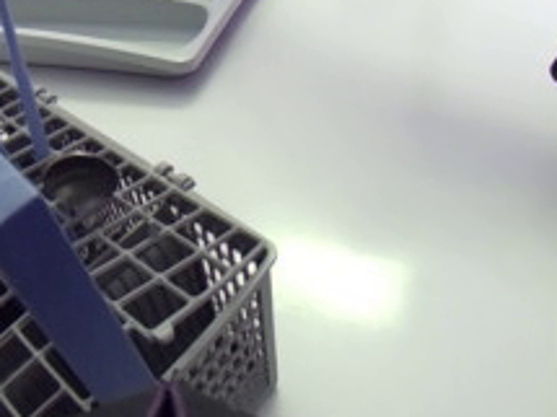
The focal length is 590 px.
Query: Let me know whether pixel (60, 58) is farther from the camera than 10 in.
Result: yes
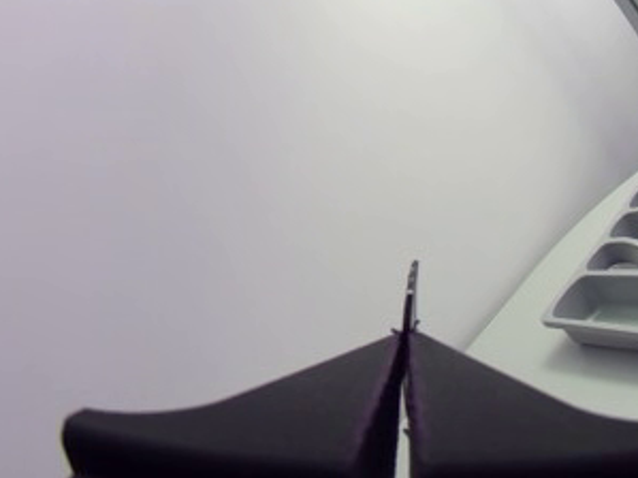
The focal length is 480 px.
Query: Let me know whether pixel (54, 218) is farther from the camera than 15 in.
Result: yes
